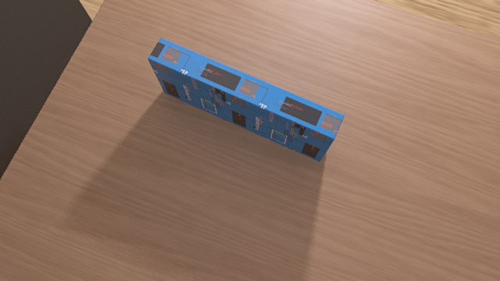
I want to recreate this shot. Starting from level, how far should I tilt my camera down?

approximately 72 deg

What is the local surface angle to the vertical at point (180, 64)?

approximately 90 deg

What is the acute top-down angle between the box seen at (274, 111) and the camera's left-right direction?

approximately 25 deg

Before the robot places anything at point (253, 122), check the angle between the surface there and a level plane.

approximately 90 deg

